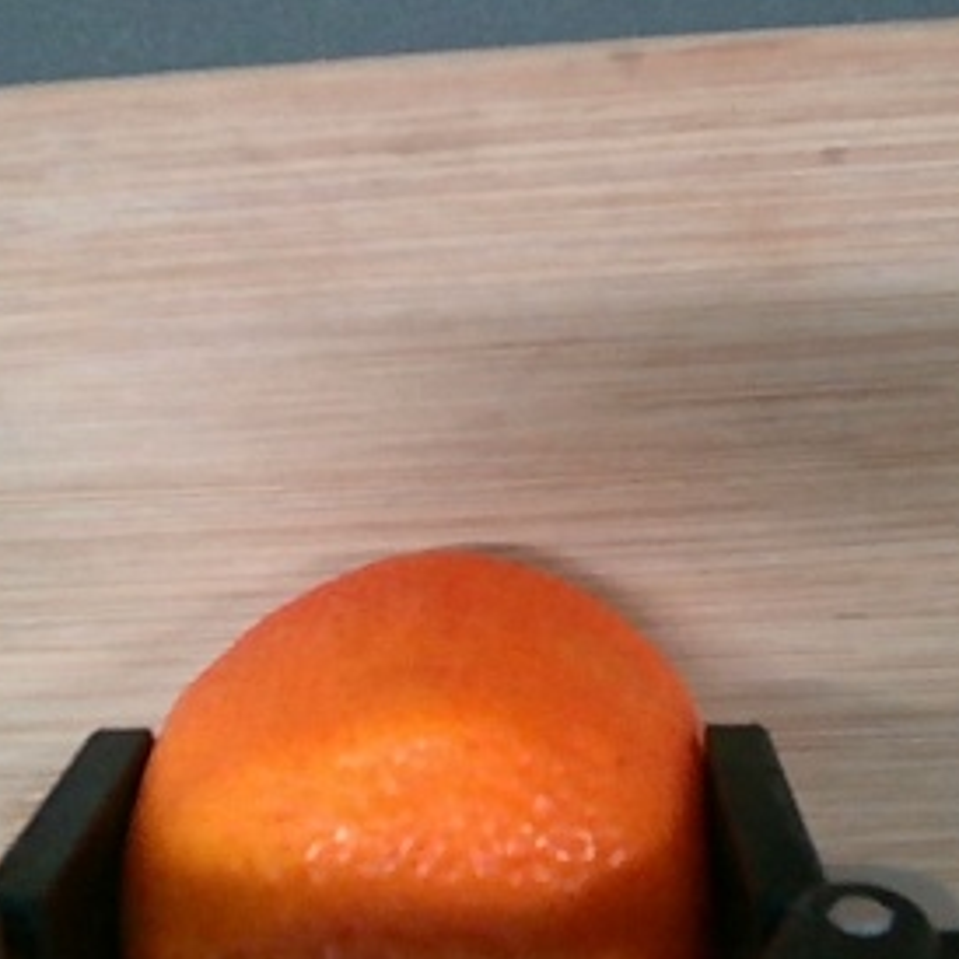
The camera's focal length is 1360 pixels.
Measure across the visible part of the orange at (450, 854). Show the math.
True span ≈ 5.7 cm
Endpoints: (131, 854), (701, 854)
Span in the image = 701 - 131 = 570 px
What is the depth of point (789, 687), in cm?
17.5
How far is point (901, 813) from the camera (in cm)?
17.8
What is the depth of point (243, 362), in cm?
17.0
